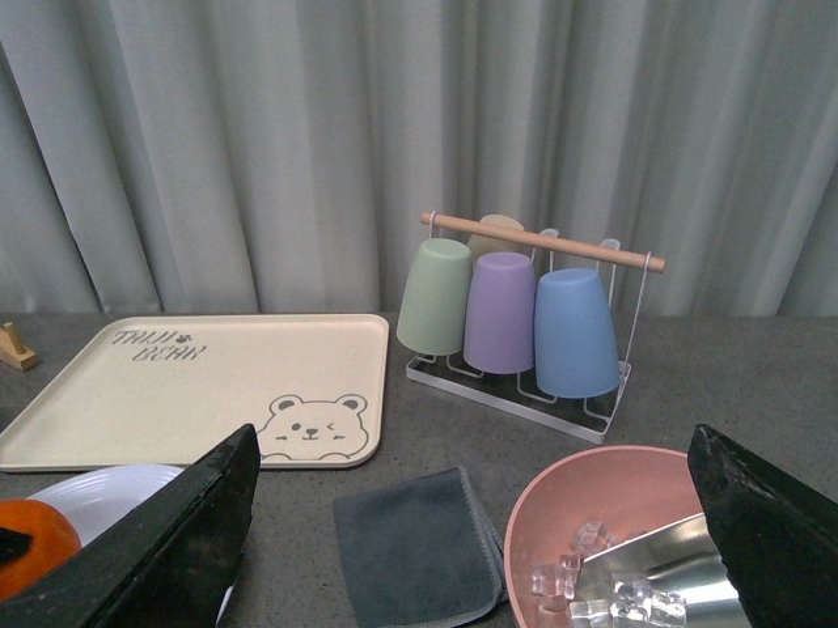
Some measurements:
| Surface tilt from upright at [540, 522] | 16° |
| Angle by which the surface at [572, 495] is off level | 77° |
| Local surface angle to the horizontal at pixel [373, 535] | 3° |
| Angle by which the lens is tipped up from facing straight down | 60° |
